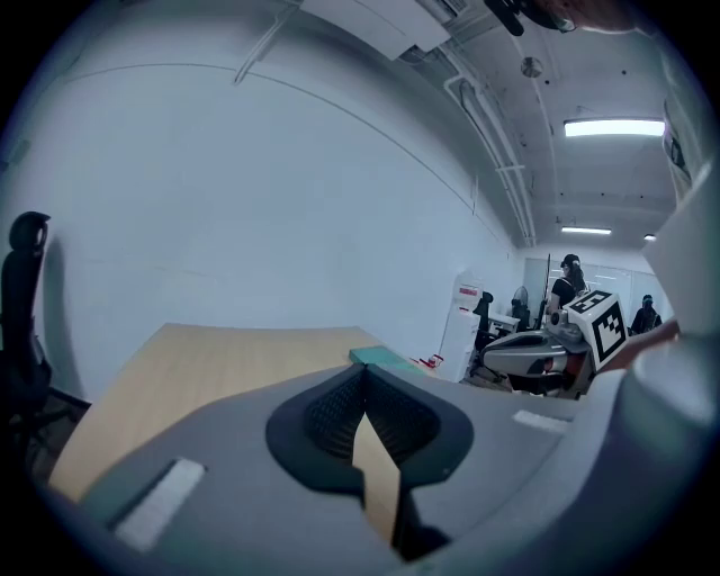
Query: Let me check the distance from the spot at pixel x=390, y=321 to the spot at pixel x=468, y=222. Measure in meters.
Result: Roughly 1.594m.
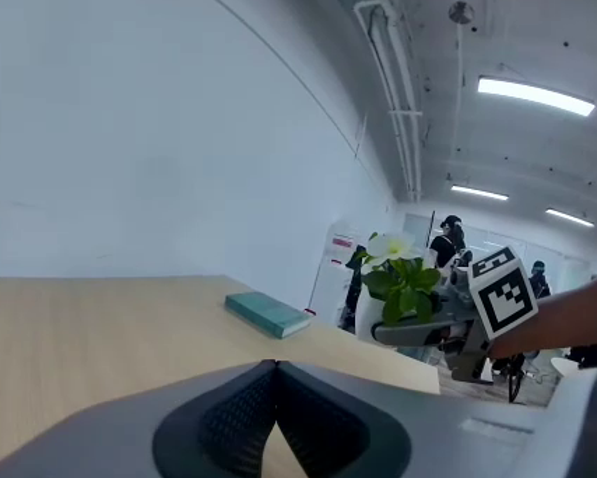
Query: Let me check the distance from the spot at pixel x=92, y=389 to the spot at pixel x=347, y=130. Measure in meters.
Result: Roughly 2.462m.
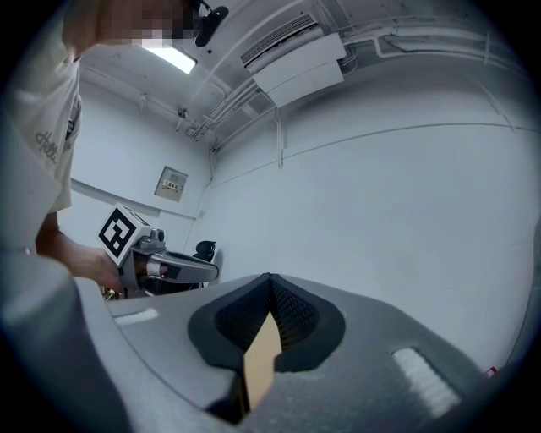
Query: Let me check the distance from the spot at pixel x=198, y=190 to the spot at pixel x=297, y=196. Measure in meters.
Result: Roughly 2.000m.
